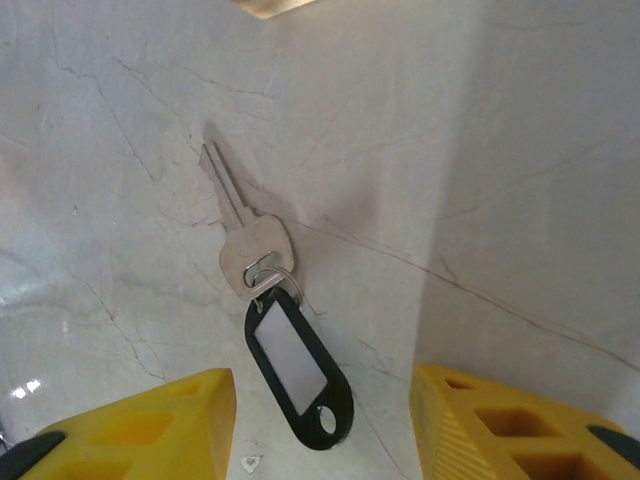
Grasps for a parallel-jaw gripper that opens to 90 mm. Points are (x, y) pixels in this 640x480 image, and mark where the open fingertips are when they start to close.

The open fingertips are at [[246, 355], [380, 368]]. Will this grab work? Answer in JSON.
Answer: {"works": false, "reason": "slips"}

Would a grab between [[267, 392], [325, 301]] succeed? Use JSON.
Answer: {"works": true}

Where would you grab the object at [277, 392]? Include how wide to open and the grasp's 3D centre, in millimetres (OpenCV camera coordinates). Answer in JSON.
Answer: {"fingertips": [[271, 412], [345, 300]], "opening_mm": 45, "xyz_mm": [-3, 33, 109]}

